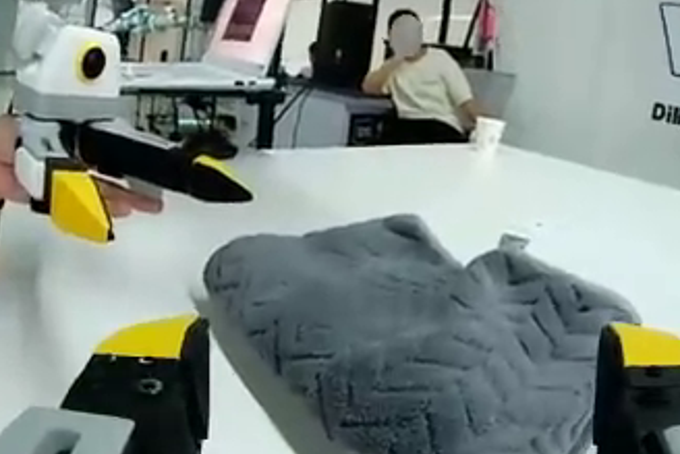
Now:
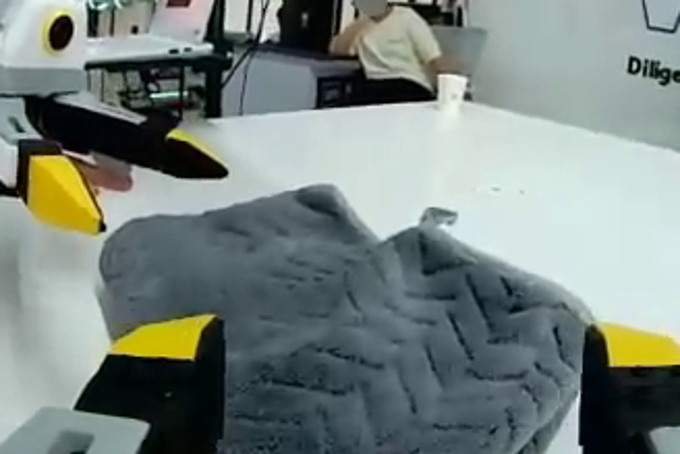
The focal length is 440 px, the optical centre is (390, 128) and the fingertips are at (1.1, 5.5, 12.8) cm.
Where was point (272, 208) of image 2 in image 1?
[365, 232]
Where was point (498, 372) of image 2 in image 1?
[574, 355]
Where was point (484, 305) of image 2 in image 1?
[559, 307]
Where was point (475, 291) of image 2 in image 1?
[552, 296]
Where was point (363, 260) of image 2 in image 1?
[457, 275]
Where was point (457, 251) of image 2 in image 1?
[535, 267]
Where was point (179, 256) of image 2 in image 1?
[292, 269]
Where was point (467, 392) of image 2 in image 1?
[554, 370]
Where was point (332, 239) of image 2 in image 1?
[420, 260]
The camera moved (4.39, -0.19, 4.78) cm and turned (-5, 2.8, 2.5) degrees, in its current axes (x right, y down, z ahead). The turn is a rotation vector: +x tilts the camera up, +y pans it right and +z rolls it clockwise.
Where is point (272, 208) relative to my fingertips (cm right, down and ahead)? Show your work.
In image 1: (365, 232)
Lens distortion: small
Corrected for the turn = (365, 232) rotated by (5, -2.8, -2.5) degrees = (348, 194)
Shift in x = 348 - 272 = 76 px
Pixels from centre = 348 - 390 = -42 px
Depth = (focal length × move right - pixels from centre × move ahead) / shift = (440 × 4.39 - (-42) × 4.78) / 76 = (1931.6 - (-200.76)) / 76 = 2132.36 / 76 = 28.1 cm
Right of the camera ≈ -7.8 cm
Down from the camera ≈ 5.3 cm
From the fingertips = (right, down, depth) - fingertips = (-7.8, 5.3, 28.1) - (1.1, 5.5, 12.8) = (-8.9, -0.2, 15.3) cm
Would closing now pinch that exact spot? no
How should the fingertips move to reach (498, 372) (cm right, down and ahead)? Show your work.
In image 1: (574, 355)
Lens distortion: too large to triangulate
Depth ≈ 14.6 cm
Right of the camera ≈ 4.1 cm
Down from the camera ≈ 9.4 cm
From the fingertips = (right, down, depth) - fingertips = (4.1, 9.4, 14.6) - (1.1, 5.5, 12.8) = (3.0, 3.9, 1.8) cm
Would closing now pinch that exact spot? no
